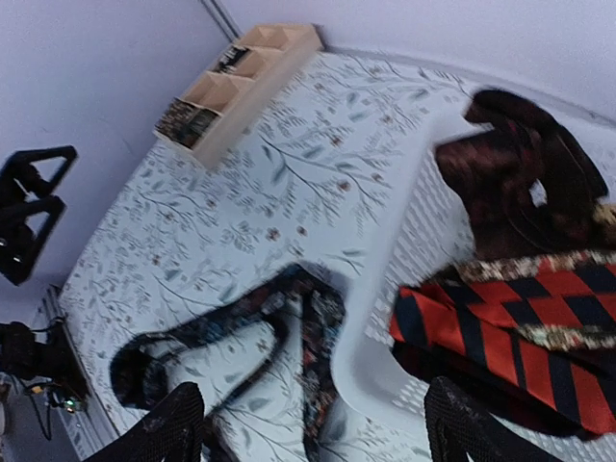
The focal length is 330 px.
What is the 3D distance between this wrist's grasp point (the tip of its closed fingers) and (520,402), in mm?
190

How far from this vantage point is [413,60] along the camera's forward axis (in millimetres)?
442

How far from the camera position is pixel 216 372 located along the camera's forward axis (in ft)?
1.153

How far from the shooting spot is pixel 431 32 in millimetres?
394

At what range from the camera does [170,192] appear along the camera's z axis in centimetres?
52.5

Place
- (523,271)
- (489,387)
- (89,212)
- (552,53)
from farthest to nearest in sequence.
(89,212), (552,53), (523,271), (489,387)

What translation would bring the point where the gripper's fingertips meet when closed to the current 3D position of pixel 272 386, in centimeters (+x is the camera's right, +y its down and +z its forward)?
(-4.0, 11.5, 22.7)

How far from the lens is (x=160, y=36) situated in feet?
1.855

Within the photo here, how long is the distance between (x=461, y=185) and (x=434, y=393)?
0.214 m

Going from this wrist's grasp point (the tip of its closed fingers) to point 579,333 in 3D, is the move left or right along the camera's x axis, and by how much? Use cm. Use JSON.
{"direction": "right", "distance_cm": 17.9}

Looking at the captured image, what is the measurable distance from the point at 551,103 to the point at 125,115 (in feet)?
2.491

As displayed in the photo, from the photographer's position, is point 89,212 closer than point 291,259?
No

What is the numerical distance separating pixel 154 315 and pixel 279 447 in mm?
257

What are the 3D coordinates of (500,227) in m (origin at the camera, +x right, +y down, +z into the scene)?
(0.173, -0.001, 0.263)

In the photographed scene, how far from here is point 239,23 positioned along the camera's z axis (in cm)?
64.1

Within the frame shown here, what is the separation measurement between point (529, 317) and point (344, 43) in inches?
20.84

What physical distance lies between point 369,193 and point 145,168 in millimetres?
458

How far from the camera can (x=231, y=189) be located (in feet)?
1.530

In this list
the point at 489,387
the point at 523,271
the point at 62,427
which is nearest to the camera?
the point at 489,387

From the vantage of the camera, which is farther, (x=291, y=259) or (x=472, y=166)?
(x=291, y=259)

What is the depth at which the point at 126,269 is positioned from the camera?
49.0 centimetres

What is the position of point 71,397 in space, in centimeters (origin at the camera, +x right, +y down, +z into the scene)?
(-40.3, 28.5, 40.4)

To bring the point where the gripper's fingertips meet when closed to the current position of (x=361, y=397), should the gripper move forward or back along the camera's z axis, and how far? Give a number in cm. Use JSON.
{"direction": "forward", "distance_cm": 9.8}

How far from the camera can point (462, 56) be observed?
1.305 feet

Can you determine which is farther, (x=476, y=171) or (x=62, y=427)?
(x=62, y=427)

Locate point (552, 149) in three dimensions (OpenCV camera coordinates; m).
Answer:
(0.181, -0.059, 0.193)

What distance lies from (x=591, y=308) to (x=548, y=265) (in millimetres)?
52
